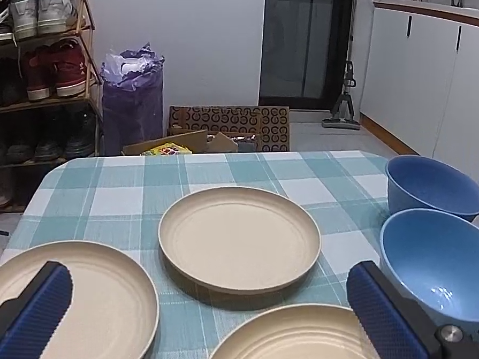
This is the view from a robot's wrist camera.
Operator: Give your best guess for how wide the ridged cream plate at pixel column 228, row 238 is. (in centimeters)
Robot: 19.7 cm
Operator: Which is nearer in depth, the large cream plate at pixel column 106, row 330 or the ridged cream plate at pixel column 228, row 238?
Robot: the large cream plate
Operator: Find the depth of the blue bowl at pixel column 442, row 262. (in centimeters)
Robot: 31.0 cm
